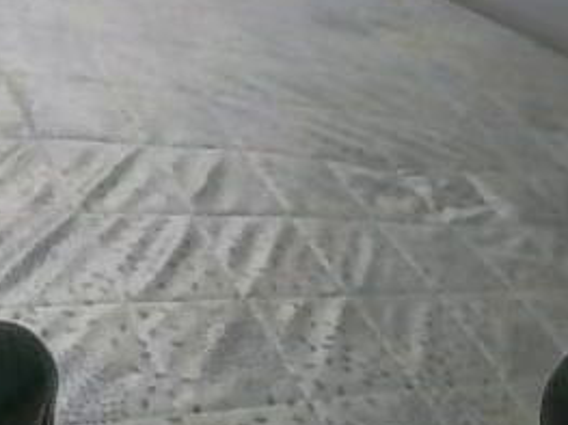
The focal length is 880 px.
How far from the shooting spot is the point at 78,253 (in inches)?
24.69

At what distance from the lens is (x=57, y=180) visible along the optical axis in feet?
2.260

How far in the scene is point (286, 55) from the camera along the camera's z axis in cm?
104.1

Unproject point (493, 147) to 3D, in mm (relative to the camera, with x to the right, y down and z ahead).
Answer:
(244, -73, 1050)

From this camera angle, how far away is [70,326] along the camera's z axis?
1.859 ft

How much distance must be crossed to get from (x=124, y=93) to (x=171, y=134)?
6.8 centimetres

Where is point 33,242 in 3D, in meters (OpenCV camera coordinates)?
(-0.178, 0.022, 0.620)

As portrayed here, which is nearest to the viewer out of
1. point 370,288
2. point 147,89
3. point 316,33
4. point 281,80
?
point 370,288

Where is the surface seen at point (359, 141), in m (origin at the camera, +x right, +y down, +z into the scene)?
(0.078, -0.072, 0.933)

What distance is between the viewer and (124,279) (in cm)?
62.3

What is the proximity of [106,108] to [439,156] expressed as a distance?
0.374 metres

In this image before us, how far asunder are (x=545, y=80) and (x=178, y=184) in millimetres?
736

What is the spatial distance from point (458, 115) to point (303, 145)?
11.29 inches

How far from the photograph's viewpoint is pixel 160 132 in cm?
80.3

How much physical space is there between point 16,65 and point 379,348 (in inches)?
16.41

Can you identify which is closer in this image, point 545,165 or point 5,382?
point 5,382

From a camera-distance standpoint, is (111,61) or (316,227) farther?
(111,61)

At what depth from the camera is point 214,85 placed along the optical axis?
914 millimetres

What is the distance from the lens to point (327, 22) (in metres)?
1.169

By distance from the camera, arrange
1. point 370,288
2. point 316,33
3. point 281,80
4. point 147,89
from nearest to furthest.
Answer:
1. point 370,288
2. point 147,89
3. point 281,80
4. point 316,33

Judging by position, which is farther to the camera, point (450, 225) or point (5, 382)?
point (450, 225)

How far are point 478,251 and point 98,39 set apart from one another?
431 mm

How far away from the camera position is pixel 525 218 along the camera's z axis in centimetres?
93.8
